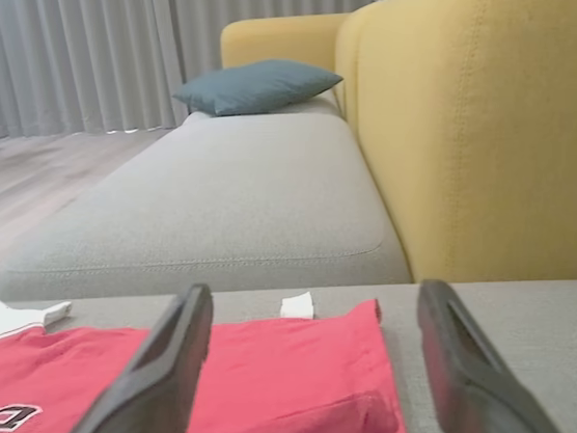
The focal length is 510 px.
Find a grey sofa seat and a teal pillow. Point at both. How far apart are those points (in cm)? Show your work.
Grey sofa seat: pixel (240, 209), depth ≈ 73.1 cm
Teal pillow: pixel (249, 89), depth ≈ 167.7 cm
Difference across the image ≈ 49.0 cm
Depth difference = 167.7 - 73.1 = 94.6 cm
Total distance = √(difference across the image² + depth difference²) = √(49.0² + 94.6²) = 106.5 cm
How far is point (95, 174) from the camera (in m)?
2.520
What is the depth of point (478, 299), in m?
0.442
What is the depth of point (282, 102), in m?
1.734
